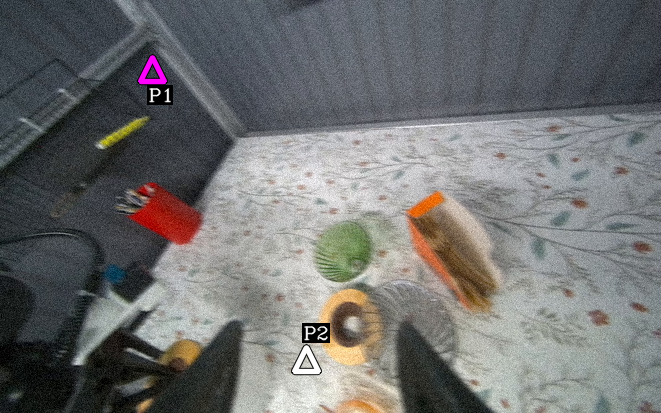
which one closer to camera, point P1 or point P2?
Point P2
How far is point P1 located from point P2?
80.6 centimetres
